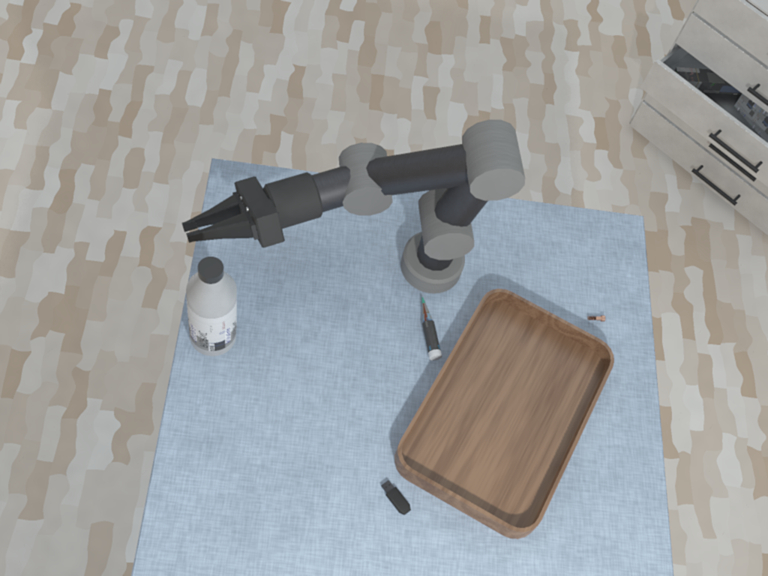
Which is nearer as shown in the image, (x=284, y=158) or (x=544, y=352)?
(x=544, y=352)

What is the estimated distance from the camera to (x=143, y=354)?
6.929 ft

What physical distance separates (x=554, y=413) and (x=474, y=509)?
188mm

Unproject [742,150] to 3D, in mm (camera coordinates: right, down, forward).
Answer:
(846, -325, 2296)

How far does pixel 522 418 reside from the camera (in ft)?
4.187

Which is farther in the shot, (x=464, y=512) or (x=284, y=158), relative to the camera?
(x=284, y=158)

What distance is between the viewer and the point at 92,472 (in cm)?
197.0

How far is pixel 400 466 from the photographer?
120.1 cm

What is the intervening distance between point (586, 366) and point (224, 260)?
0.517m

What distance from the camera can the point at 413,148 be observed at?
8.181 feet

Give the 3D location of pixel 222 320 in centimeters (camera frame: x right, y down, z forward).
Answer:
(-19.7, 4.0, 118.6)

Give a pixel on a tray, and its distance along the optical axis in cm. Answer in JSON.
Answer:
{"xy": [505, 413], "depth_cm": 127.7}

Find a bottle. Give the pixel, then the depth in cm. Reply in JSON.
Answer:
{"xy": [211, 308], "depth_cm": 115.6}

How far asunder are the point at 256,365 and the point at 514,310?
0.366 metres

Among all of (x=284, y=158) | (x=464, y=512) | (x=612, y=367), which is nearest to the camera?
(x=464, y=512)

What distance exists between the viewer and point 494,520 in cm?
117.5

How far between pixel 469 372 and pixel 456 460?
126 millimetres

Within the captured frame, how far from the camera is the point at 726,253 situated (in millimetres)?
2463

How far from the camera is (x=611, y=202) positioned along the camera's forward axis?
249.5cm
